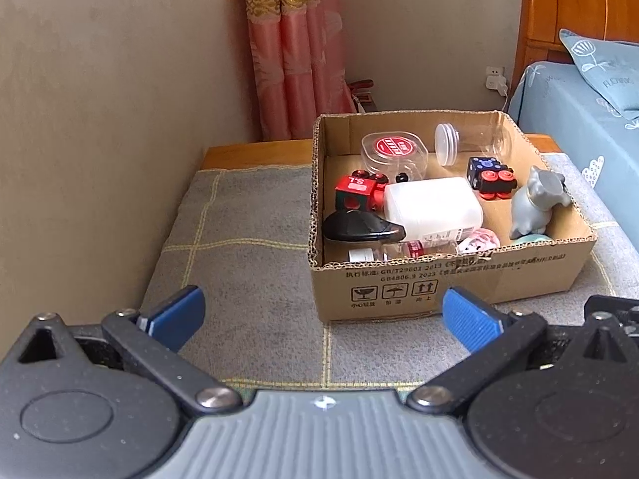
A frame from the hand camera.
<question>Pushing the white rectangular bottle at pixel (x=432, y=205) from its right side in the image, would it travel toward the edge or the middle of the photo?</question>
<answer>the middle</answer>
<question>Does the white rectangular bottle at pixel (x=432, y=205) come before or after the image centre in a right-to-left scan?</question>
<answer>before</answer>
